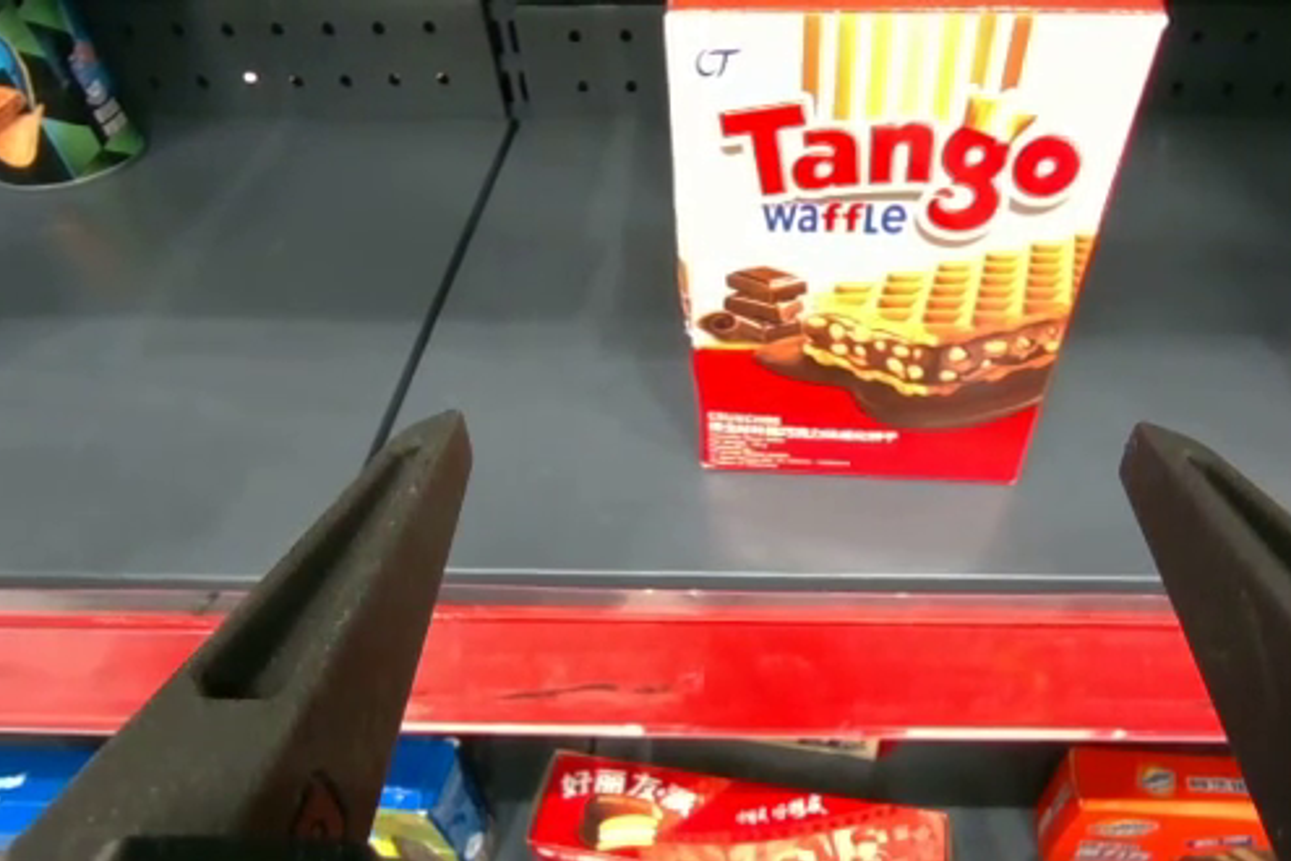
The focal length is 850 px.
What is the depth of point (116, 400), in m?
0.29
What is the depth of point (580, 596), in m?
0.23
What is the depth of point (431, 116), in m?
0.43
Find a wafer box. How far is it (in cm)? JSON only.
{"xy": [914, 236], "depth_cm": 19.8}
